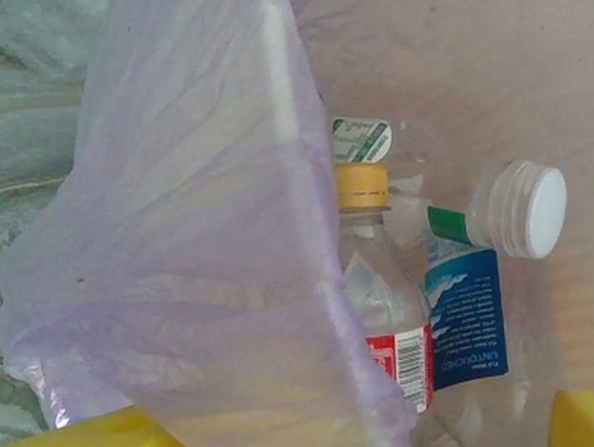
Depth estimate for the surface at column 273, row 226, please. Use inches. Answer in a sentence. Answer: The z-distance from the camera to the surface at column 273, row 226 is 2.6 inches.
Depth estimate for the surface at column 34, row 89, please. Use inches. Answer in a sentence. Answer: The z-distance from the camera to the surface at column 34, row 89 is 14.1 inches.
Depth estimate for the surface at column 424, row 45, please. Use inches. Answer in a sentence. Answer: The z-distance from the camera to the surface at column 424, row 45 is 11.1 inches.
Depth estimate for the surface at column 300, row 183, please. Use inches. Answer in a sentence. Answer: The z-distance from the camera to the surface at column 300, row 183 is 2.5 inches.
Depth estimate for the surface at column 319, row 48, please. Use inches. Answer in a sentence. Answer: The z-distance from the camera to the surface at column 319, row 48 is 11.2 inches.
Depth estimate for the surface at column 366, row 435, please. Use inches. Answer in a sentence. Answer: The z-distance from the camera to the surface at column 366, row 435 is 2.5 inches.
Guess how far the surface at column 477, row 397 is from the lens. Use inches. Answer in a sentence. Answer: The z-distance from the camera to the surface at column 477, row 397 is 12.0 inches.
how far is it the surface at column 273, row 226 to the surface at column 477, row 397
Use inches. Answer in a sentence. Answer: In the real scene, the surface at column 273, row 226 and the surface at column 477, row 397 are separated by 10.7 inches, point to point.
